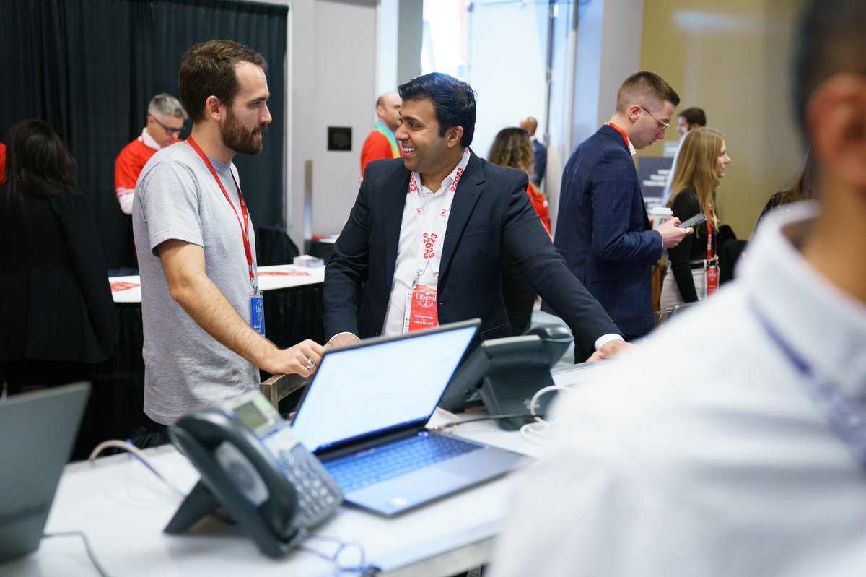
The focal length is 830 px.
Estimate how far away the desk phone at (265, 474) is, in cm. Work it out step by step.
Opposite edges: (183, 500), (342, 499)
Physical span across the line of sight ≈ 22.3 cm
Span in pixels = √((342 - 183)² + (500 - 499)²) = 159 px
Depth = focal length × physical span / span in pixels = 830 × 22.3 / 159 = 116.4 cm
